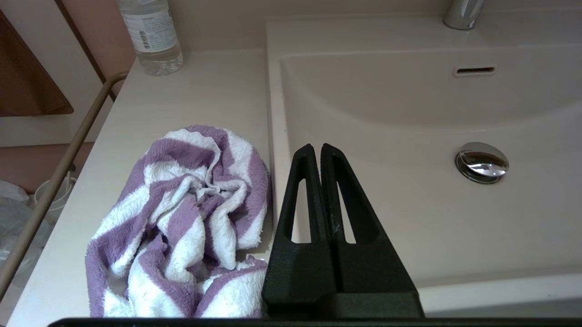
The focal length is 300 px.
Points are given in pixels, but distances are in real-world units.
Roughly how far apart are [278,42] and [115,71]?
0.32m

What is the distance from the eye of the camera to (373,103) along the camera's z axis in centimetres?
44.6

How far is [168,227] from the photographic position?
9.03 inches

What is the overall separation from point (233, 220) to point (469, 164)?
33.1 cm

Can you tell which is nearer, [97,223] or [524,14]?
[97,223]

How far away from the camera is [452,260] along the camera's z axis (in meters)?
0.31

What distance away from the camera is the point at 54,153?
67.5 cm

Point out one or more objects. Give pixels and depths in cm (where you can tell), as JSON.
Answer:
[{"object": "sink basin", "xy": [409, 218], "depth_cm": 34.1}, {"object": "rail", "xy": [50, 191]}, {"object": "counter", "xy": [213, 91], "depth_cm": 43.8}]

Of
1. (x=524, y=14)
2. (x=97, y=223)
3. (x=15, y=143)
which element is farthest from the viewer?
(x=15, y=143)

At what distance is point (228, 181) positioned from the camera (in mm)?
269

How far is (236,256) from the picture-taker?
0.26 m

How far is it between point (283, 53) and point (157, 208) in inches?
10.82

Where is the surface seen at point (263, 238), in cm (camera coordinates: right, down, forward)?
(-2.6, 6.5, 27.3)

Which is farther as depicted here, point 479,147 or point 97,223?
point 479,147

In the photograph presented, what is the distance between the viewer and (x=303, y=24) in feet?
1.54

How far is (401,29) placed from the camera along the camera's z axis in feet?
1.50

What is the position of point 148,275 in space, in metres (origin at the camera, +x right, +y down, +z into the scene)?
(-0.093, 0.070, 0.190)

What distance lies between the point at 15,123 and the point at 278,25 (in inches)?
22.41
